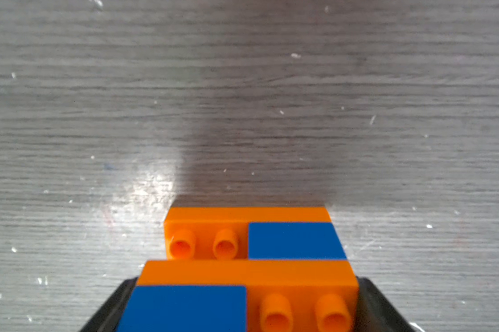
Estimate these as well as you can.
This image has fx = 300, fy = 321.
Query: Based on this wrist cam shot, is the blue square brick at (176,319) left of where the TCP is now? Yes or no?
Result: yes
